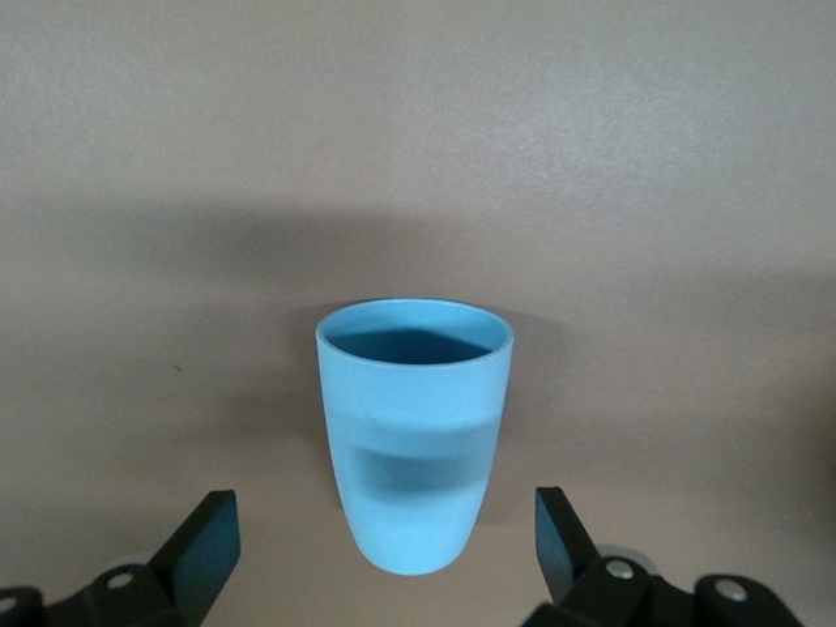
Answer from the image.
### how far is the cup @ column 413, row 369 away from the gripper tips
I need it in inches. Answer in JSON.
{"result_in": 2.0}

